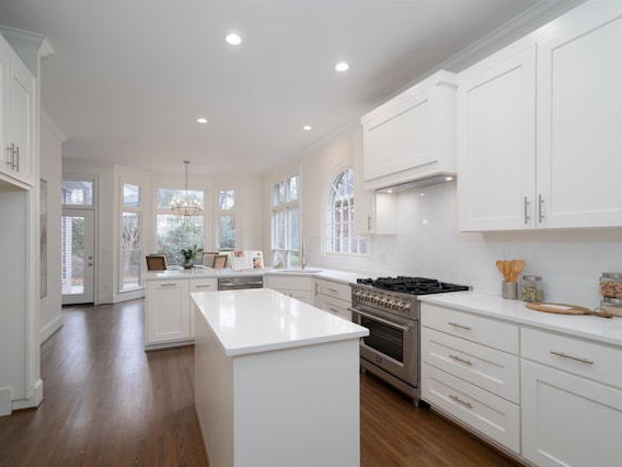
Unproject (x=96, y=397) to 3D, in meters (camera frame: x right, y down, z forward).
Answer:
(-1.81, 1.39, 2.83)

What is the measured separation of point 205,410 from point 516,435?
6.08 ft

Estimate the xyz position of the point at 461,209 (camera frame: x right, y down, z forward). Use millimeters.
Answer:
(1139, -178, 2597)

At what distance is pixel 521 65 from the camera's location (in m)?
2.15

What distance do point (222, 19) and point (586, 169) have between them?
247 cm

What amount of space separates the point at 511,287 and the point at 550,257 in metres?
0.32

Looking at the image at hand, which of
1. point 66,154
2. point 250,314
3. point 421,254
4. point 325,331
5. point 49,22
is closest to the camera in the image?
point 325,331

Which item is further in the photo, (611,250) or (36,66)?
(36,66)

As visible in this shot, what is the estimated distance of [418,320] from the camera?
8.70ft

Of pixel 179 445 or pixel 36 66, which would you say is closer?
pixel 179 445

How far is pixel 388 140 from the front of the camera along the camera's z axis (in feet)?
10.4

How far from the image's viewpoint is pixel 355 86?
3461 millimetres

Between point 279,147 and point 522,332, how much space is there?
4705 mm

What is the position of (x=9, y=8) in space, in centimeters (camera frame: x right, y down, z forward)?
(-206, -153, 227)

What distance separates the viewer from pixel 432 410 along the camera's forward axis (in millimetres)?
2647

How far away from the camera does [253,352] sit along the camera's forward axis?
136cm

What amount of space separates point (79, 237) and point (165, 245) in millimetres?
1790

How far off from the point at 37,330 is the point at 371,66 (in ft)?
11.8

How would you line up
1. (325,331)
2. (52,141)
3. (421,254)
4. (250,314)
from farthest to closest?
(52,141) → (421,254) → (250,314) → (325,331)

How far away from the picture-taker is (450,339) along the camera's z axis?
238 centimetres

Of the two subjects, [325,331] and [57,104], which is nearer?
[325,331]

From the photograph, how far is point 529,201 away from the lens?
2.13m

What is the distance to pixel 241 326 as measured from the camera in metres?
1.66
